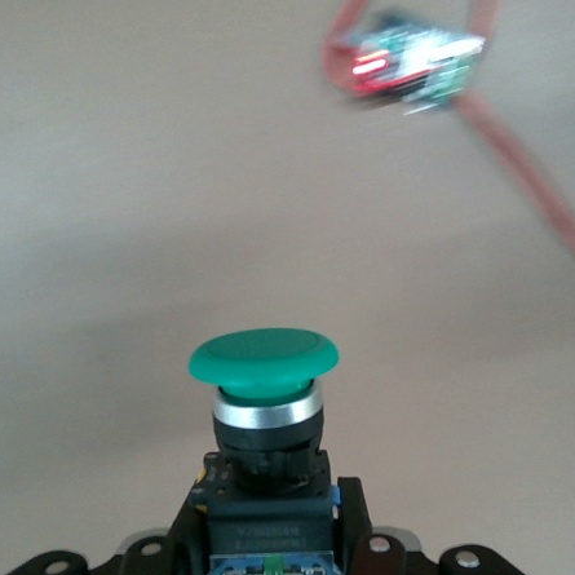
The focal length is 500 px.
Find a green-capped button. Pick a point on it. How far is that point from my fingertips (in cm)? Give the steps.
Where the fingertips would meet: at (278, 505), depth ≈ 16.4 cm
Green-capped button: at (256, 365), depth ≈ 12.4 cm
Forward = object depth − fingertip depth = 12.4 − 16.4 = -4.0 cm
Right of the fingertips ≈ -0.3 cm
Down from the fingertips ≈ -5.0 cm
Total distance = √(forward² + right² + down²) = √((-4.0)² + (-0.3)² + (-5.0)²) = 6.4 cm
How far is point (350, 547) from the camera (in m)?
0.121
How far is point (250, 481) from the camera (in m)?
0.126
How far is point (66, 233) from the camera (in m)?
0.283
